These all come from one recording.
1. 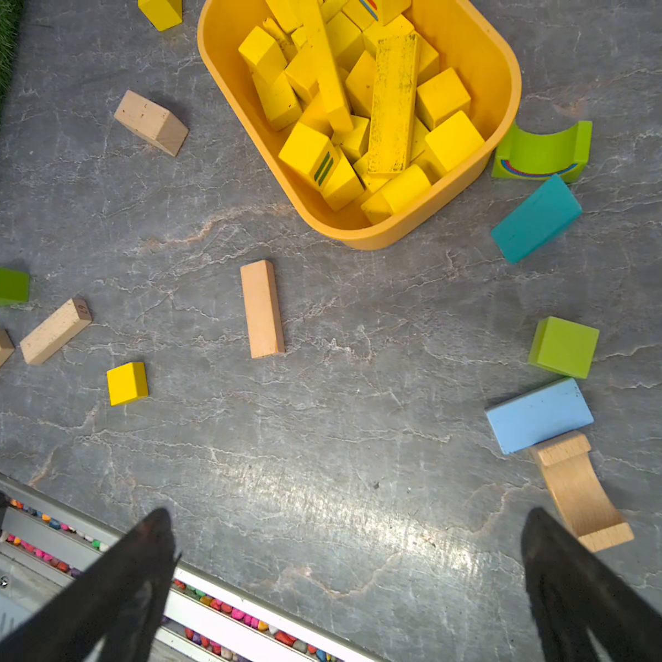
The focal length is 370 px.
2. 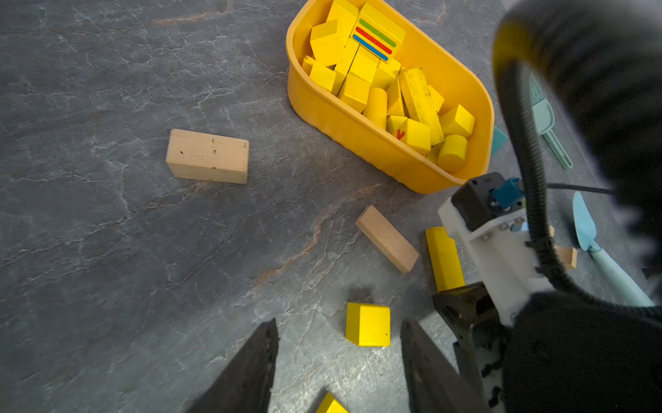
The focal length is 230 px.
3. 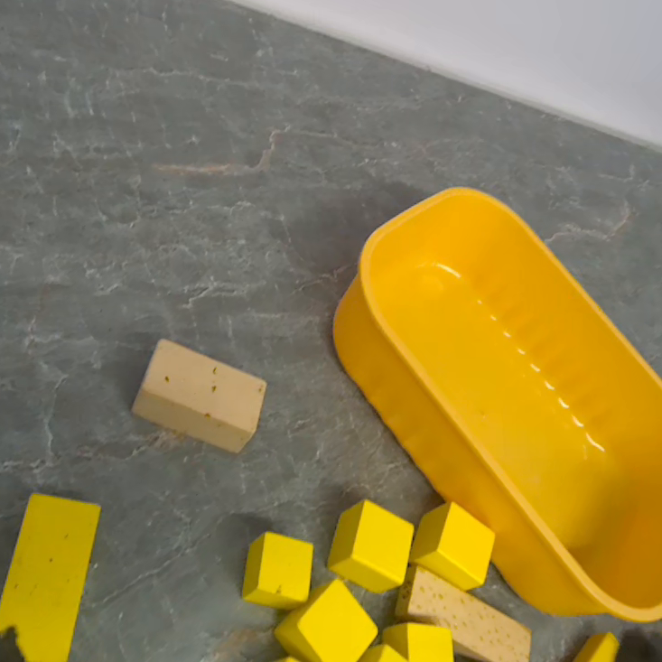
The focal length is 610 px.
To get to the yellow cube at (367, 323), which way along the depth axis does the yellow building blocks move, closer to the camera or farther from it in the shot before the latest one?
closer
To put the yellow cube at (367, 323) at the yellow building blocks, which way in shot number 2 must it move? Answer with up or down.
up
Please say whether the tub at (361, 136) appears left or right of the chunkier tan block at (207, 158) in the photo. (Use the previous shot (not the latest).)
right
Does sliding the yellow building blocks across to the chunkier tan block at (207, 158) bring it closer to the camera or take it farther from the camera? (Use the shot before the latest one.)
closer
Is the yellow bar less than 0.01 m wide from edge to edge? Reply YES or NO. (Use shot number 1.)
NO.
